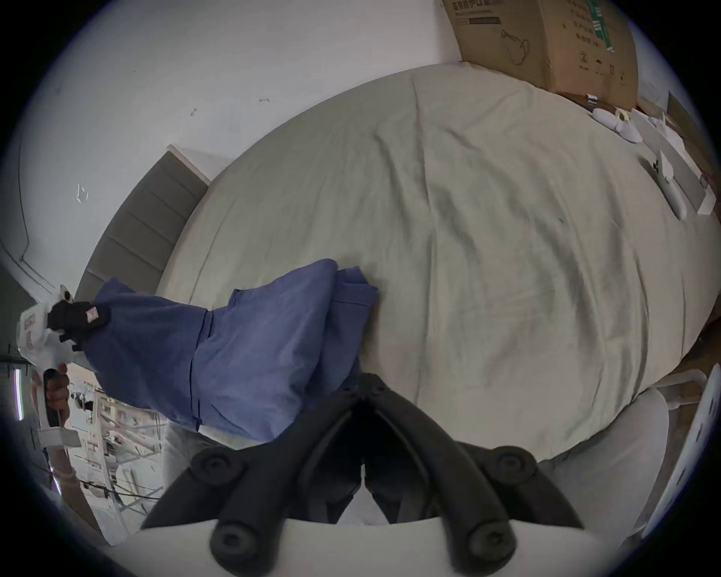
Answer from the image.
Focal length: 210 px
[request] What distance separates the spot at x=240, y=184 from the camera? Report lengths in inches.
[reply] Approx. 21.1in
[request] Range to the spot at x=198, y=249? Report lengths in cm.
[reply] Approx. 46.3cm
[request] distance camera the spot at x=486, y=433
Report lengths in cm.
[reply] Approx. 10.7cm
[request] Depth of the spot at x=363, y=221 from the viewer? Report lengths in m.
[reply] Approx. 0.234m
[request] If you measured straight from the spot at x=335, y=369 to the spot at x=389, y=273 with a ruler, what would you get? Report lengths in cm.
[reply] Approx. 9.6cm
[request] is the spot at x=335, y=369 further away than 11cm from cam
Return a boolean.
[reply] True
